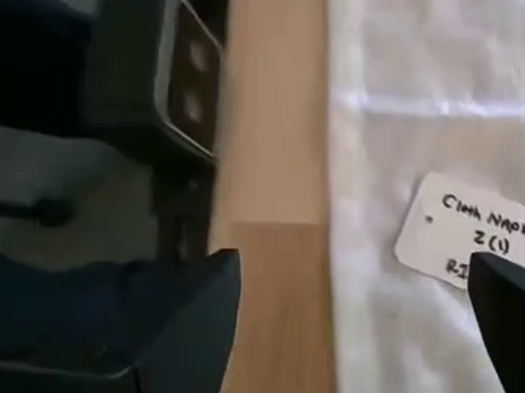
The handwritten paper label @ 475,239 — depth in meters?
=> 0.164
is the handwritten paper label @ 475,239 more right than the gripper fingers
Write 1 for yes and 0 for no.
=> 1
